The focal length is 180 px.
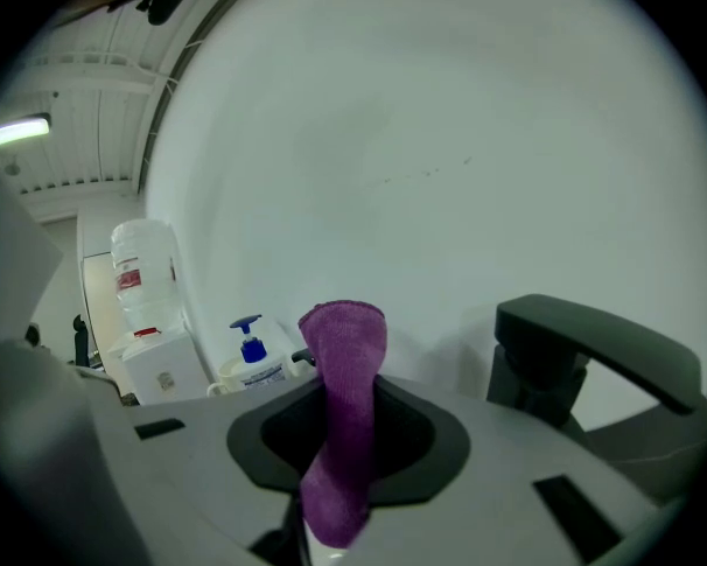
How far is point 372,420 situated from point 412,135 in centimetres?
19.8

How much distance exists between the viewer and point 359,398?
7.7 cm

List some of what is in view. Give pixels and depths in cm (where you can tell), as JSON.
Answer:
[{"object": "black tap", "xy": [580, 344]}, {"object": "cloth", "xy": [344, 410], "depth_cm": 7.5}, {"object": "dispenser", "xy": [251, 349], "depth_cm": 19.5}]

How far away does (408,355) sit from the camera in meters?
0.156

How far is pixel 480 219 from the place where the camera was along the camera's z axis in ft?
0.359

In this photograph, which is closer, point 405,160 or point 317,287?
point 405,160

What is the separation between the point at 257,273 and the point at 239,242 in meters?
0.067

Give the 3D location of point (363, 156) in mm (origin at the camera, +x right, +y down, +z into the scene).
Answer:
(9, -112, 138)

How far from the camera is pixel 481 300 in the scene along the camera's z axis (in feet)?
0.391

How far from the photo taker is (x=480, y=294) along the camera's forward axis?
0.119m

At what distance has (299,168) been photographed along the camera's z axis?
0.171 metres

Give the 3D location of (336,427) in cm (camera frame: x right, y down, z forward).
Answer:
(-0.8, 7.3, 7.3)

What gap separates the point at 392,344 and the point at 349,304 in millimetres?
85

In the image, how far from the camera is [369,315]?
0.102 meters

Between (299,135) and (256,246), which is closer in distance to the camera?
(299,135)

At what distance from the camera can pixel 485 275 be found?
0.377ft

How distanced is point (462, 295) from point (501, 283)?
0.102 feet
